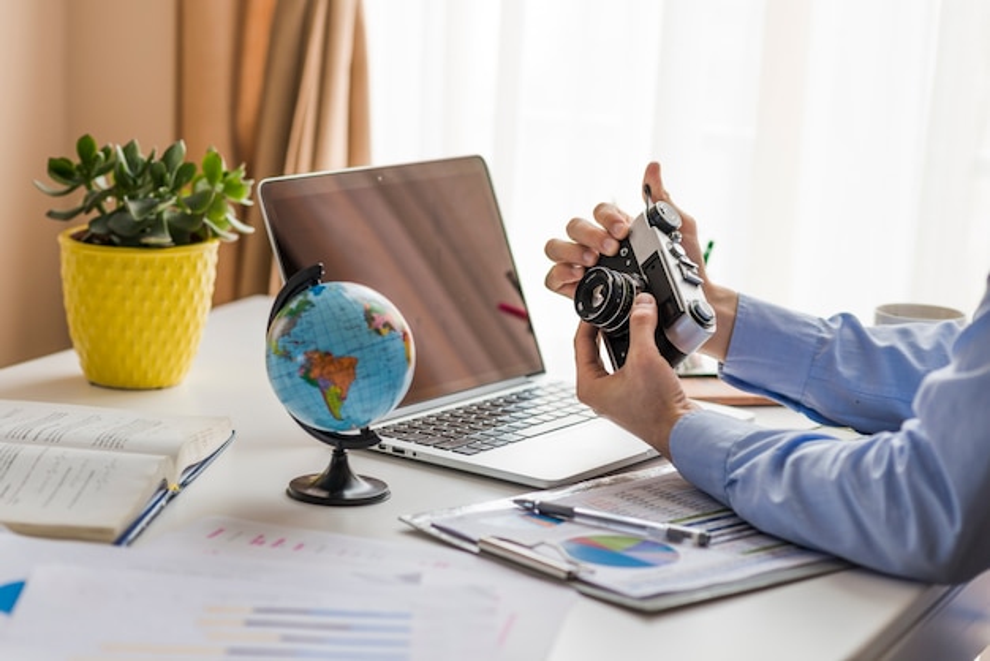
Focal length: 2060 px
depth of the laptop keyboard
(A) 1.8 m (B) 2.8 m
A
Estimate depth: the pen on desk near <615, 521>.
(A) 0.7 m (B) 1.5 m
B
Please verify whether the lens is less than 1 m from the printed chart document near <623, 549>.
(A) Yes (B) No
B
